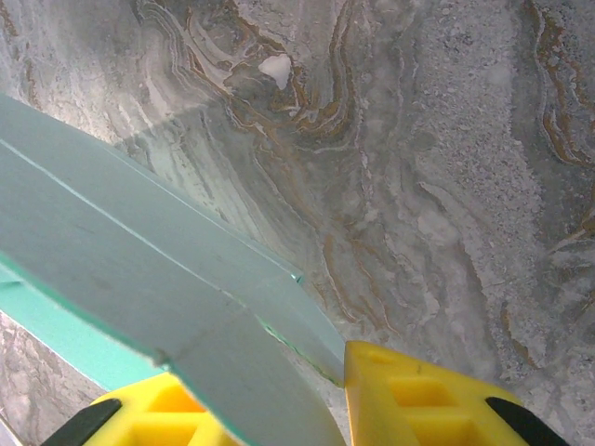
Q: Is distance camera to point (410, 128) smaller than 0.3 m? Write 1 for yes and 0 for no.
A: 1
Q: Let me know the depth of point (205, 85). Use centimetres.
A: Estimated at 22.6 cm.
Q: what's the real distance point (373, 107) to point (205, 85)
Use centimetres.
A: About 10.4 cm apart.
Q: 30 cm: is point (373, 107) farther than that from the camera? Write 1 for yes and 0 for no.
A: 0
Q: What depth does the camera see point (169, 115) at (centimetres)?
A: 22.9 cm or so.
